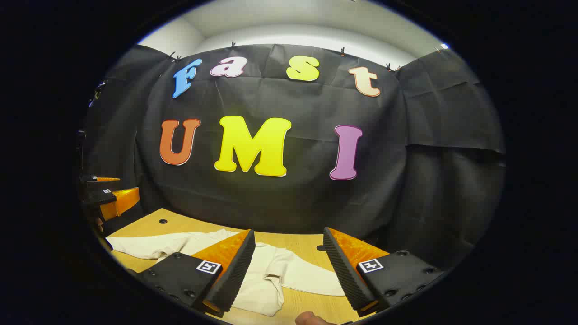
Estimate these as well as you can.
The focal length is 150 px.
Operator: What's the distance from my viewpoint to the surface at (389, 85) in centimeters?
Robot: 75.4 cm
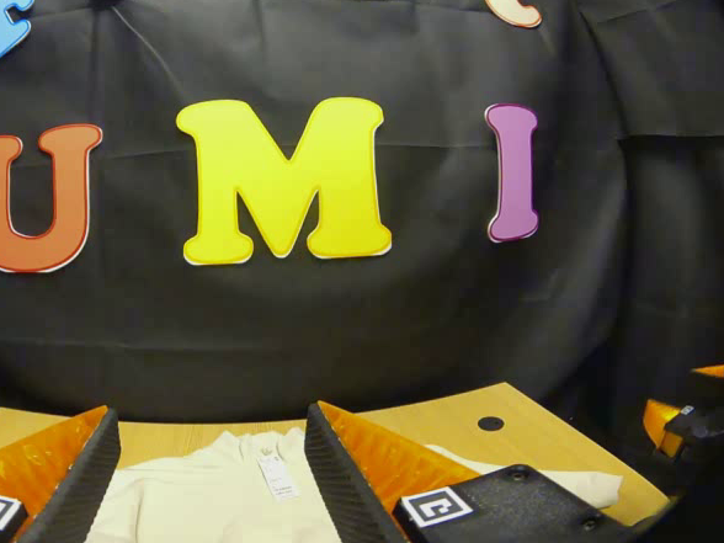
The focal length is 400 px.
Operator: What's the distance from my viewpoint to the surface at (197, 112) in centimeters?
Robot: 54.7 cm
